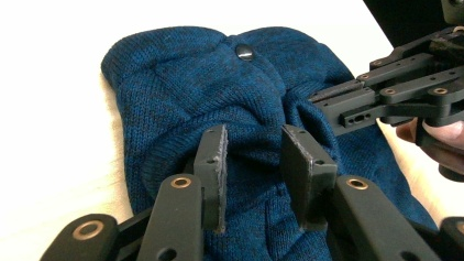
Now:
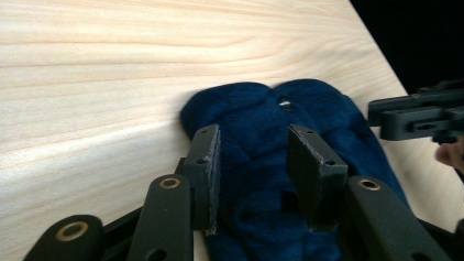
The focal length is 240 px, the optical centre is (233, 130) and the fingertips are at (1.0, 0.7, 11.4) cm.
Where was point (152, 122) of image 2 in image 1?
[62, 74]
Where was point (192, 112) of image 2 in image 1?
[113, 62]
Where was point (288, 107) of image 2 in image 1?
[248, 57]
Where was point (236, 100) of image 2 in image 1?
[173, 45]
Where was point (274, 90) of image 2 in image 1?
[230, 37]
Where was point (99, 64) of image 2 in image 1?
out of view
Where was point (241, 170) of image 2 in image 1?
[173, 131]
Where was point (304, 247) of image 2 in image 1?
[266, 217]
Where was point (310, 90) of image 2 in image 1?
[278, 39]
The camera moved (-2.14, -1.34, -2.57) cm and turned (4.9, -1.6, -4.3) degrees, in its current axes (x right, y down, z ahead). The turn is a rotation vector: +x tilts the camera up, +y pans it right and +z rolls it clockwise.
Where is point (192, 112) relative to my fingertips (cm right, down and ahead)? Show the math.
Match in image 1: (113, 62)
Lens distortion: small
Without the rotation = (113, 62) rotated by (-4.9, 1.6, 4.3) degrees = (128, 76)
Parallax in x = 128 − 192 = -64 px
Pixels from centre = 128 − 233 = -105 px
Depth = (focal length × move right − pixels from centre × move ahead) / parallax = (240 × (-2.14) − (-105) × (-2.57)) / (-64) = (-513.6 − 269.85) / (-64) = -783.45 / (-64) = 12.2 cm
Right of the camera = (x − centre x) × depth / focal length = (192 − 233) × 12.2 / 240 = -2.1 cm
Down from the camera = (y − centre y) × depth / focal length = (112 − 130) × 12.2 / 240 = -0.9 cm
Offset = (right, down, depth) − fingertips = (-2.1, -0.9, 12.2) − (1.0, 0.7, 11.4) = (-3.1, -1.6, 0.8) cm
Would the fingertips close on that exact spot? maybe
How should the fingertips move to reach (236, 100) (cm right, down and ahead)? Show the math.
Match in image 1: (173, 45)
Lens distortion: small
Without the rotation = (173, 45) rotated by (-4.9, 1.6, 4.3) degrees = (187, 64)
Parallax in x = 187 − 236 = -49 px
Pixels from centre = 187 − 233 = -46 px
Depth = (focal length × move right − pixels from centre × move ahead) / parallax = (240 × (-2.14) − (-46) × (-2.57)) / (-49) = (-513.6 − 118.22) / (-49) = -631.82 / (-49) = 12.9 cm
Right of the camera = (x − centre x) × depth / focal length = (236 − 233) × 12.9 / 240 = 0.2 cm
Down from the camera = (y − centre y) × depth / focal length = (100 − 130) × 12.9 / 240 = -1.6 cm
Offset = (right, down, depth) − fingertips = (0.2, -1.6, 12.9) − (1.0, 0.7, 11.4) = (-0.8, -2.3, 1.5) cm
Would the fingertips close on that exact spot? no
